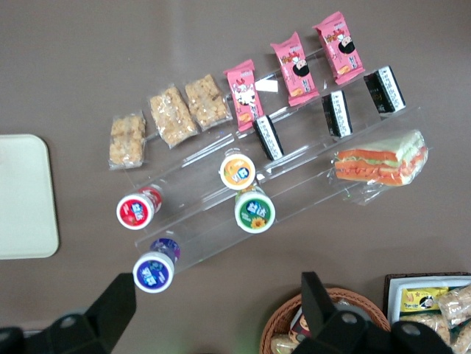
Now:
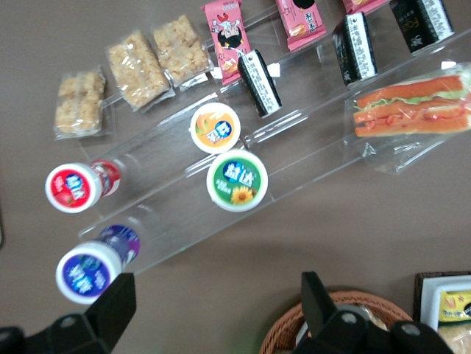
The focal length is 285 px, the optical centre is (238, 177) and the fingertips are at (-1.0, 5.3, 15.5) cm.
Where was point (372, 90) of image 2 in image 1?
[347, 148]
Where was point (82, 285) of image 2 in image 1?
[150, 280]
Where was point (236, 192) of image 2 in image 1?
[254, 220]
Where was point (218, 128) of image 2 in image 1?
[239, 172]
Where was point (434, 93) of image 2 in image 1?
[383, 160]
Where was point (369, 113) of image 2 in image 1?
[345, 164]
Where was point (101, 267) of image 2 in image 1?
[163, 269]
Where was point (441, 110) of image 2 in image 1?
[387, 171]
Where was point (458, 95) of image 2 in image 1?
[395, 164]
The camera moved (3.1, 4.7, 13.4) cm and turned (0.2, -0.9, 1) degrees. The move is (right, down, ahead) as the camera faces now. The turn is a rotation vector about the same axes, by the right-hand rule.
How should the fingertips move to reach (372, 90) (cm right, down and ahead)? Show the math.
Match in image 1: (347, 148)
Lens distortion: small
Without the rotation = (347, 148) rotated by (-0.2, 0.9, -1) degrees = (352, 147)
Disparity in y = 147 − 90 = 57 px
Pixels from centre = 147 − 177 = -30 px
Depth = (focal length × move down − pixels from centre × move ahead) / disparity = (285 × 4.7 − (-30) × 13.4) / 57 = (1339.5 − (-402)) / 57 = 1741.5 / 57 = 30.6 cm
Right of the camera ≈ 14.5 cm
Down from the camera ≈ -9.4 cm
Offset = (right, down, depth) − fingertips = (14.5, -9.4, 30.6) − (-1.0, 5.3, 15.5) = (15.5, -14.7, 15.1) cm
Between the fingers? no
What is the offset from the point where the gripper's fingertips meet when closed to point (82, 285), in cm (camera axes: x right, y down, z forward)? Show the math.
Match in image 1: (150, 280)
Lens distortion: small
Without the rotation = (150, 280) rotated by (-0.2, 0.9, -1) degrees = (157, 282)
Disparity in x = 157 − 82 = 75 px
Pixels from centre = 157 − 238 = -81 px
Depth = (focal length × move right − pixels from centre × move ahead) / disparity = (285 × 3.1 − (-81) × 13.4) / 75 = (883.5 − (-1085.4)) / 75 = 1968.9 / 75 = 26.3 cm
Right of the camera ≈ -14.6 cm
Down from the camera ≈ 10.1 cm
Offset = (right, down, depth) − fingertips = (-14.6, 10.1, 26.3) − (-1.0, 5.3, 15.5) = (-13.6, 4.8, 10.8) cm
Between the fingers? no
